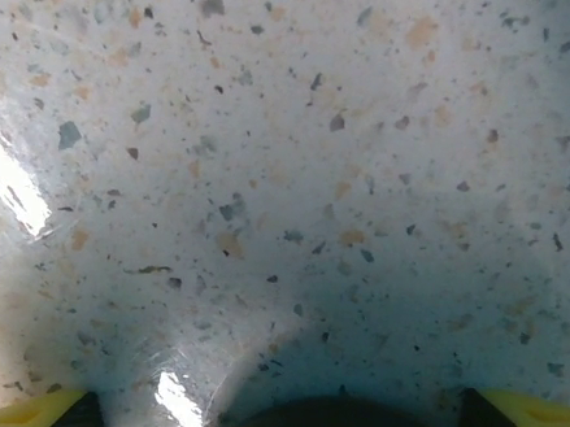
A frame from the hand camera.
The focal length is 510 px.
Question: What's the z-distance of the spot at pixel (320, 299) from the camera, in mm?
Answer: 85

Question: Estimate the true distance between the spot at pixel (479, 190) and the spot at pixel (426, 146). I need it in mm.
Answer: 11

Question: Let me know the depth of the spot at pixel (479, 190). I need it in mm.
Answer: 80

